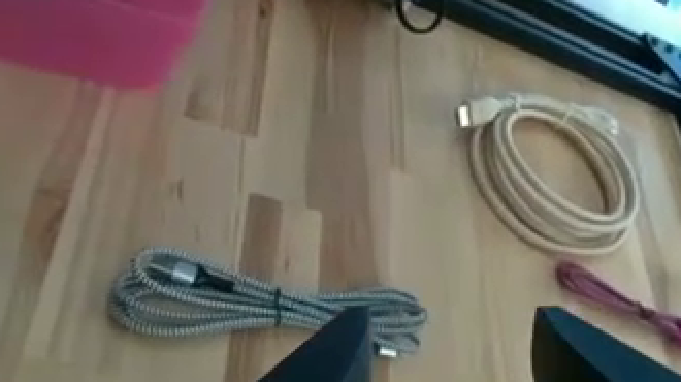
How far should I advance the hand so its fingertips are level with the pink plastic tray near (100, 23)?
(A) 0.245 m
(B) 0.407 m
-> (A)
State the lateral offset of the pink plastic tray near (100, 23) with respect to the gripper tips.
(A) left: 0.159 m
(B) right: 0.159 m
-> (A)
